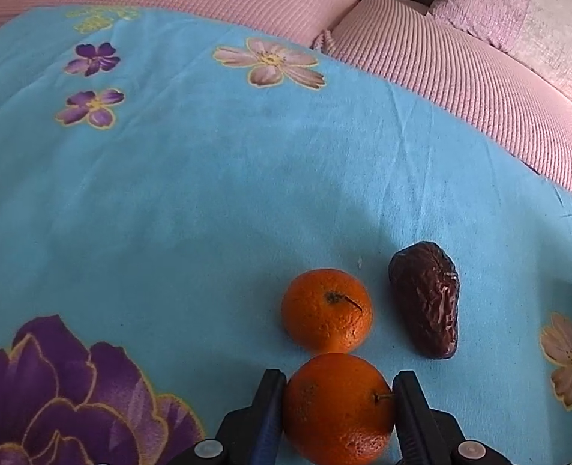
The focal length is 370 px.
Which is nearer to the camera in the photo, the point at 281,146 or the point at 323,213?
the point at 323,213

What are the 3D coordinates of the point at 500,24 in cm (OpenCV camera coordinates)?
(37.7, -41.0, 52.5)

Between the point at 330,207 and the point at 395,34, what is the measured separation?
357 millimetres

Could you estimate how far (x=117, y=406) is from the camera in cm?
11.0

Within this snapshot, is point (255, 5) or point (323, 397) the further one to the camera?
point (255, 5)

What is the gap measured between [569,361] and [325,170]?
20.1cm

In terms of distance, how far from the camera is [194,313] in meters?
0.141

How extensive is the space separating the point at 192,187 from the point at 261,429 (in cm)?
12.5

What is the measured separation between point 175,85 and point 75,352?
0.176 meters

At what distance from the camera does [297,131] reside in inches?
8.89

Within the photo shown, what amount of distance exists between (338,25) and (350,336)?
510mm

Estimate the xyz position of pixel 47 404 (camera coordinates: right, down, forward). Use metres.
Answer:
(-0.088, 0.056, 0.101)

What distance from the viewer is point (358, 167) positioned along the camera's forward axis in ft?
0.723

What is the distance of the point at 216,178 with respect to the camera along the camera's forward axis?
18.6 cm

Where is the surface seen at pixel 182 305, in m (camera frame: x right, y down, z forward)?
(-0.042, 0.028, 0.142)

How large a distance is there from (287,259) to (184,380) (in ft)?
0.235

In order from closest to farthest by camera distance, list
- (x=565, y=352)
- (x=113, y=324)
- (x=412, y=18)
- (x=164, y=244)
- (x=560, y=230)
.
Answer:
(x=113, y=324) → (x=164, y=244) → (x=565, y=352) → (x=560, y=230) → (x=412, y=18)

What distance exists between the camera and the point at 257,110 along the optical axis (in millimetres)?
228

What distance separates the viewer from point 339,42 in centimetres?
40.3

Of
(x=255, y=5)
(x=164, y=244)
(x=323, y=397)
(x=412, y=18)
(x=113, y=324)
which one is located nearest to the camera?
(x=323, y=397)

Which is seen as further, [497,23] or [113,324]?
[497,23]

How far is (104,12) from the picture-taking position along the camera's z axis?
269mm

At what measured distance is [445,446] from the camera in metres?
0.071
